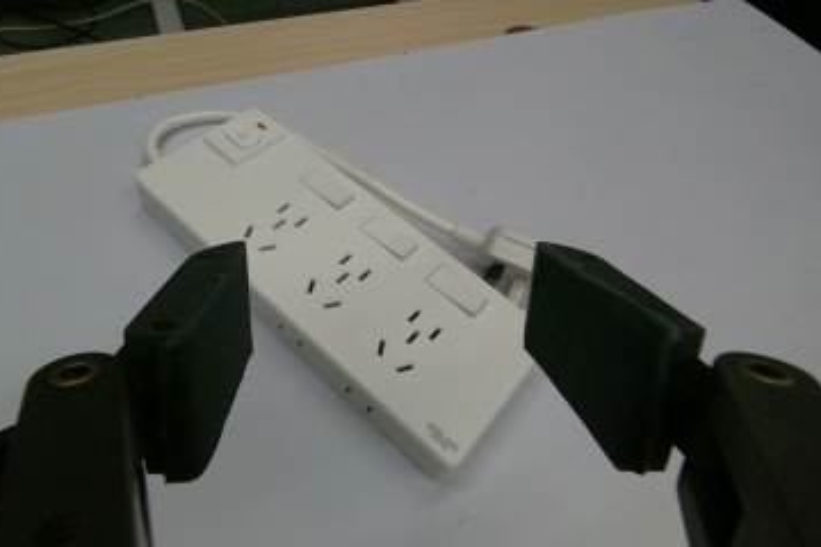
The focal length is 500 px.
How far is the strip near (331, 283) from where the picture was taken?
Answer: 24.0 cm.
